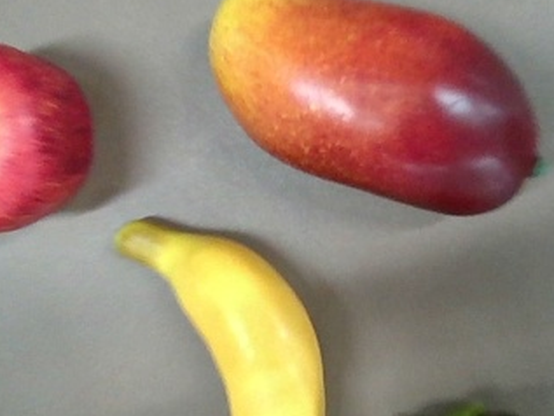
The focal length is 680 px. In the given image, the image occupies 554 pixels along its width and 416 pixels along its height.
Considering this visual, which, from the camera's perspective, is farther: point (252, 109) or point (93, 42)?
point (93, 42)

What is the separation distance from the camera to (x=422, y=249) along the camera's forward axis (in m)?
0.270

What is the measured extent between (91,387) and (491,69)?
209 millimetres

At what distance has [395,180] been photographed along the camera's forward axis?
0.727 feet

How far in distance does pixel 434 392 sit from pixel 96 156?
0.557 ft

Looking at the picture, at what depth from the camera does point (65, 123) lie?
24.0 cm

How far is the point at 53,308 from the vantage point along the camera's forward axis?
0.294 meters

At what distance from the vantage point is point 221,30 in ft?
0.767

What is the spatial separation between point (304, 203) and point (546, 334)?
0.109 metres

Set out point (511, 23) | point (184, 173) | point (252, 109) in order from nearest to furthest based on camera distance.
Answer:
point (252, 109) < point (511, 23) < point (184, 173)

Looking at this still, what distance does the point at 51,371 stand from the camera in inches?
11.70

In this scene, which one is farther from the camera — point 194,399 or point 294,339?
point 194,399

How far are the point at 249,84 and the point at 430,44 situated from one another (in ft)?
0.198

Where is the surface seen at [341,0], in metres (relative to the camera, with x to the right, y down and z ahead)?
(0.022, -0.070, 0.227)

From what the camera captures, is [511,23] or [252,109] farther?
[511,23]

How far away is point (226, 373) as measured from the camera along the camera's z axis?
0.252 metres

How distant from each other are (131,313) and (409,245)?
0.394 feet

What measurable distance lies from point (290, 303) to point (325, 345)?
0.117 ft

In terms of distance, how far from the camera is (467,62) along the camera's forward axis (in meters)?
0.212

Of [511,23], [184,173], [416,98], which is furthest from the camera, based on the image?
[184,173]

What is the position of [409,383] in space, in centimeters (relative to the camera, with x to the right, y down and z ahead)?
(5.4, 7.2, 27.6)

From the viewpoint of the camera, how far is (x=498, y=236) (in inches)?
10.44

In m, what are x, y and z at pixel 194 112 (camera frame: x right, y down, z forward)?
(-0.033, -0.039, 0.278)
